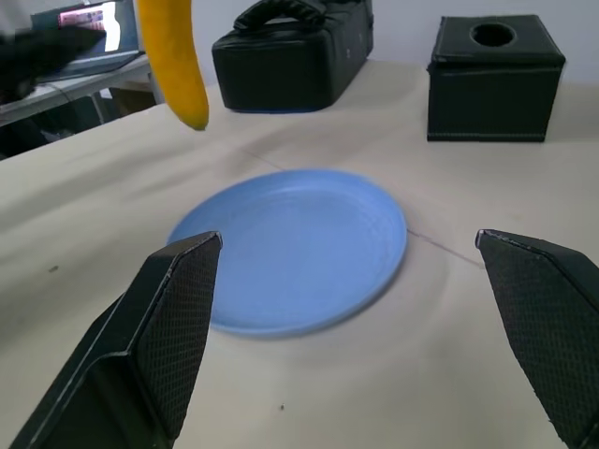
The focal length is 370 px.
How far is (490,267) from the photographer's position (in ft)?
0.317

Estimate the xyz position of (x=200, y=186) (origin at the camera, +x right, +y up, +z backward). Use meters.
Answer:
(-0.108, 0.043, -0.425)

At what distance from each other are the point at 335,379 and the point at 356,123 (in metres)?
0.372

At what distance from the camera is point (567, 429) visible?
2.68 inches

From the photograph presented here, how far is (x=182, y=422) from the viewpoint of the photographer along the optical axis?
73mm

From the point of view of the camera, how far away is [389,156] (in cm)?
41.5

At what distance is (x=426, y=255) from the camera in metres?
0.277

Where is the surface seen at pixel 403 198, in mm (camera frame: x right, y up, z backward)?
(101, 23, -339)

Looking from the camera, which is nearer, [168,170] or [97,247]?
[97,247]

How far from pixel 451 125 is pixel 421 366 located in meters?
0.295

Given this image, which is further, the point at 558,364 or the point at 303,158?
the point at 303,158

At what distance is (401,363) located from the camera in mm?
210

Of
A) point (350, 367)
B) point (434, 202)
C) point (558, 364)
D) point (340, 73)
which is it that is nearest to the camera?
point (558, 364)

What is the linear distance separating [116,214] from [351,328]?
11.94 inches

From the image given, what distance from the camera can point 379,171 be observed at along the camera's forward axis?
1.284 ft

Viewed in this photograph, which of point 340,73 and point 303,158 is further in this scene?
point 340,73

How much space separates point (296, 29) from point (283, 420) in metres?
0.506

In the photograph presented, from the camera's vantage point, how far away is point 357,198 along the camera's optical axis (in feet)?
1.077

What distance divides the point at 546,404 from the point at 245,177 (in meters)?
0.381

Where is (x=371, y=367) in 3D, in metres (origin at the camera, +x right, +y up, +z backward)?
(0.044, -0.083, -0.211)

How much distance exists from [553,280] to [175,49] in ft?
1.065

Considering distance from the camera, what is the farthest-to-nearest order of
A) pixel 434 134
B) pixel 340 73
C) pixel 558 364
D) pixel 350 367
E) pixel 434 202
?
pixel 340 73, pixel 434 134, pixel 434 202, pixel 350 367, pixel 558 364

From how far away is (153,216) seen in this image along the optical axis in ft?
1.285
